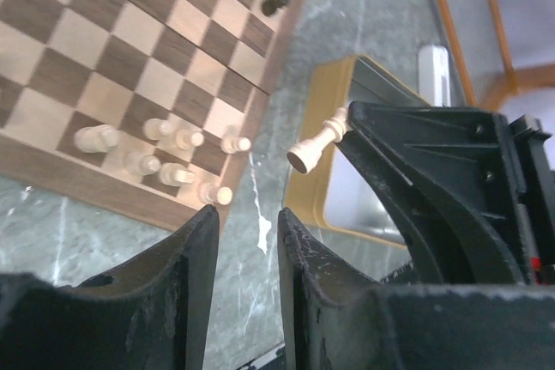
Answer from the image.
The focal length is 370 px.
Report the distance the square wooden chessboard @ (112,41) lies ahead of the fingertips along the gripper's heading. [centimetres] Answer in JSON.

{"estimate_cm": 15.0}

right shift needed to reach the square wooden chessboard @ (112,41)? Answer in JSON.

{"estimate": false}

